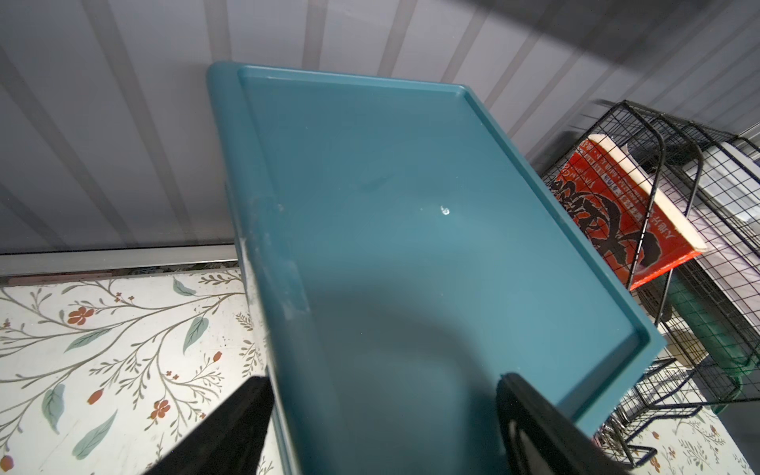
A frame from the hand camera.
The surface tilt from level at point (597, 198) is 76°.
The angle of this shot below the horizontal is 53°.
